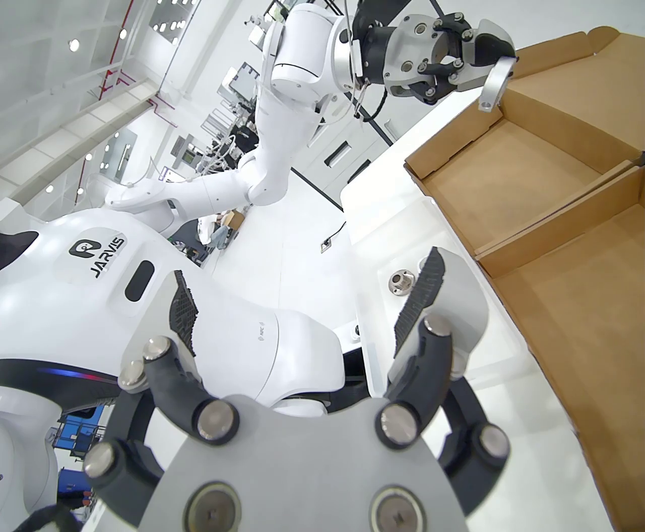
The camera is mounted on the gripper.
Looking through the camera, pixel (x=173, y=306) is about 9.5 cm away.
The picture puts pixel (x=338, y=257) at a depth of 191.6 cm.
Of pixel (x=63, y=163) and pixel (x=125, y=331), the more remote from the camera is pixel (x=63, y=163).
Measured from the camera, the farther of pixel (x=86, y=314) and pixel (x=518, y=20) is pixel (x=518, y=20).
